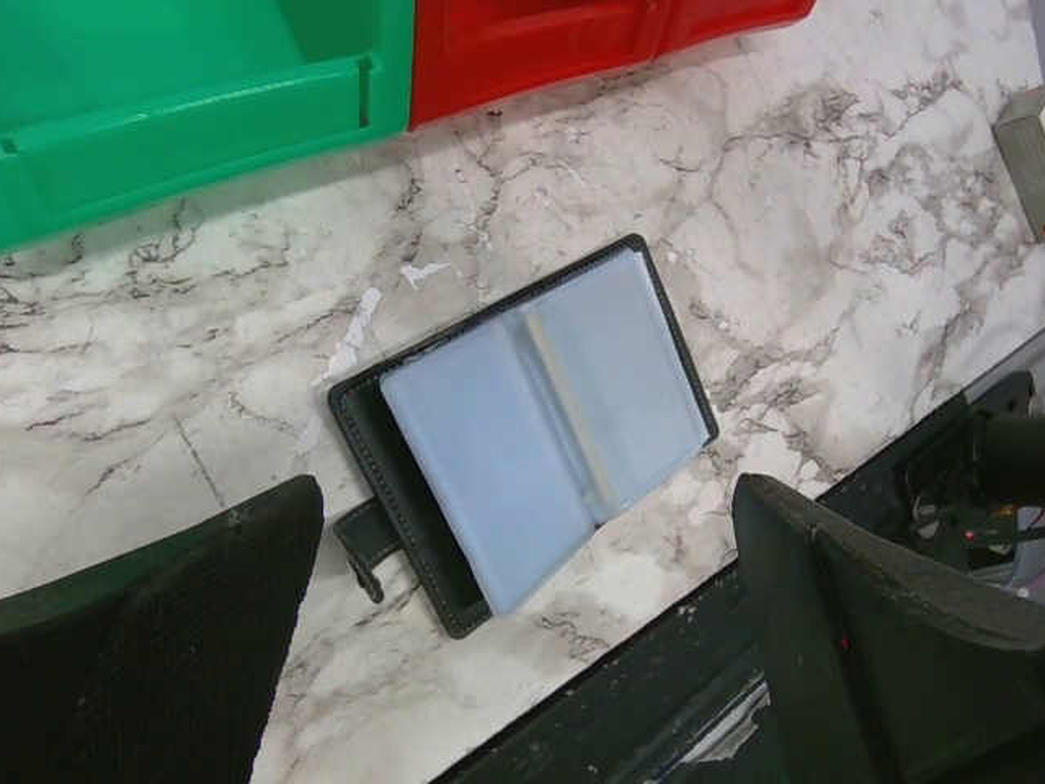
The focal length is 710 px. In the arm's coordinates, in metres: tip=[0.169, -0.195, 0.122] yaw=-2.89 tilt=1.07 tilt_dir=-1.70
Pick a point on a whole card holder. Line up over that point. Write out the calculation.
Whole card holder: pixel (399, 521)
Going straight down, the gripper lands at: (348, 476)
Offset right in the picture ~ 0.016 m
Offset up in the picture ~ -0.015 m
Picture right, in the arm's axes = (cos(yaw), sin(yaw)) = (cos(-2.89), sin(-2.89)) = (-0.969, -0.249)
Picture up, in the arm's axes = (-sin(yaw), cos(yaw)) = (0.249, -0.969)
Move = offset right * picture right + offset up * picture up = 0.016 * (-0.969, -0.249) + (-0.015) * (0.249, -0.969) = (-0.019, 0.011) m
Target = tip + move = (0.169, -0.195) + (-0.019, 0.011) = (0.150, -0.184) m
Length of the move = sqrt((-0.019)**2 + 0.011**2) = 0.022 m
Lined up already (within 0.02 m)? 0.022 >= 0.02, so no
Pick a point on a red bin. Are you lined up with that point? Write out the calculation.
Red bin: pixel (500, 48)
Going straight down, the gripper lands at: (348, 476)
Offset right in the picture ~ 0.031 m
Offset up in the picture ~ 0.142 m
Picture right, in the arm's axes = (cos(yaw), sin(yaw)) = (cos(-2.89), sin(-2.89)) = (-0.969, -0.249)
Picture up, in the arm's axes = (-sin(yaw), cos(yaw)) = (0.249, -0.969)
Move = offset right * picture right + offset up * picture up = 0.031 * (-0.969, -0.249) + 0.142 * (0.249, -0.969) = (0.005, -0.145) m
Target = tip + move = (0.169, -0.195) + (0.005, -0.145) = (0.174, -0.340) m
Length of the move = sqrt(0.005**2 + (-0.145)**2) = 0.145 m
Lined up (within 0.02 m)? 0.145 >= 0.02, so no
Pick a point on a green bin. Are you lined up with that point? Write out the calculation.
Green bin: pixel (129, 134)
Going straight down, the gripper lands at: (348, 476)
Offset right in the picture ~ -0.071 m
Offset up in the picture ~ 0.085 m
Picture right, in the arm's axes = (cos(yaw), sin(yaw)) = (cos(-2.89), sin(-2.89)) = (-0.969, -0.249)
Picture up, in the arm's axes = (-sin(yaw), cos(yaw)) = (0.249, -0.969)
Move = offset right * picture right + offset up * picture up = -0.071 * (-0.969, -0.249) + 0.085 * (0.249, -0.969) = (0.090, -0.065) m
Target = tip + move = (0.169, -0.195) + (0.090, -0.065) = (0.259, -0.260) m
Length of the move = sqrt(0.090**2 + (-0.065)**2) = 0.111 m
Lined up (within 0.02 m)? 0.111 >= 0.02, so no
